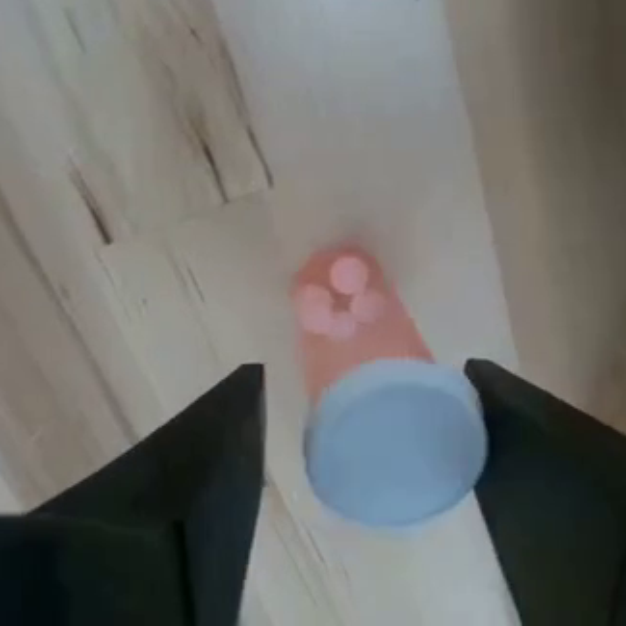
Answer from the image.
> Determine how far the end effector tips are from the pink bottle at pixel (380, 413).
0.020 m
